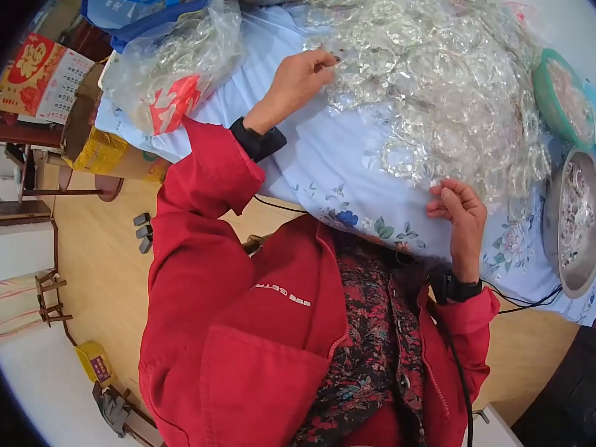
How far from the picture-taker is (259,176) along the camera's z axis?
0.295 meters

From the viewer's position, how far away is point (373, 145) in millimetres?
339

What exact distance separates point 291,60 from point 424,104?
22.5cm

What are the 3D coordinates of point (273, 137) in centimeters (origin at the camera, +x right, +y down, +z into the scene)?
(-3.8, -12.7, 32.3)

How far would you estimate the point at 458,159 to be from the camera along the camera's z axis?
0.286m

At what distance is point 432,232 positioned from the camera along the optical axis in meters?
0.332

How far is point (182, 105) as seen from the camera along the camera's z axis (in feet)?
1.101

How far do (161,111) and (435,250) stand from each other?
0.540 meters

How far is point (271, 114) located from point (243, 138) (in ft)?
0.149

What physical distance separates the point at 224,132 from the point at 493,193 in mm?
431

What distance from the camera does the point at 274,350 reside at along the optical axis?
0.128 metres

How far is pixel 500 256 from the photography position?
30.2cm

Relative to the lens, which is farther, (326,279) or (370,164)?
(370,164)

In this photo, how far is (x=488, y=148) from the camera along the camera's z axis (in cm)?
25.8

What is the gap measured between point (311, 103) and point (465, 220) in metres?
0.299

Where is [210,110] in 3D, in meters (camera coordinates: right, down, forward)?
(-0.176, -0.217, 0.384)

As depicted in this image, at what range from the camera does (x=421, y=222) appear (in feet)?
1.099

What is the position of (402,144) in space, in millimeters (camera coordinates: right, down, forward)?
(165, -128, 324)

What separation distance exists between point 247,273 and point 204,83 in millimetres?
349
